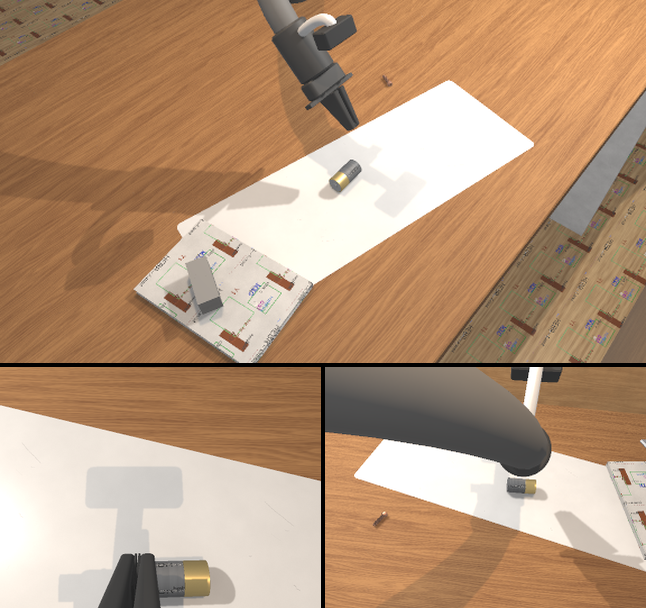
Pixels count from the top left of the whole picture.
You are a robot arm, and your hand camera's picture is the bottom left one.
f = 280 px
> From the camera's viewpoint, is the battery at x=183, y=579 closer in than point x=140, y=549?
yes
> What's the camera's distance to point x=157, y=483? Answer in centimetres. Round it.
26cm
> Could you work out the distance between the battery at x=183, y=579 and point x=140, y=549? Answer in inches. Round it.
2in
